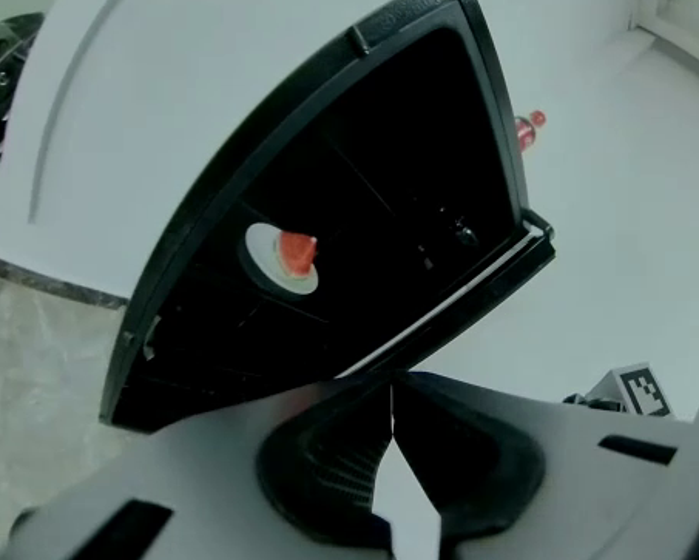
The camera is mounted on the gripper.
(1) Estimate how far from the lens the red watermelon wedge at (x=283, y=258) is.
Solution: 38.4 cm
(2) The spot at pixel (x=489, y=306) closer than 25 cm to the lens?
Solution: nope
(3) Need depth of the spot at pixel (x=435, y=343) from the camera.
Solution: 36.7 cm
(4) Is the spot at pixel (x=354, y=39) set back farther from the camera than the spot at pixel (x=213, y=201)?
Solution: nope
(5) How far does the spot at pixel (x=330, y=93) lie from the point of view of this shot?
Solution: 13.2 cm
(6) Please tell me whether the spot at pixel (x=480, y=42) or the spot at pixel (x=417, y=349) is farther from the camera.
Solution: the spot at pixel (x=417, y=349)
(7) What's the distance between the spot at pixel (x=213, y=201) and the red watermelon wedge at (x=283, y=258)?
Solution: 22.0 cm
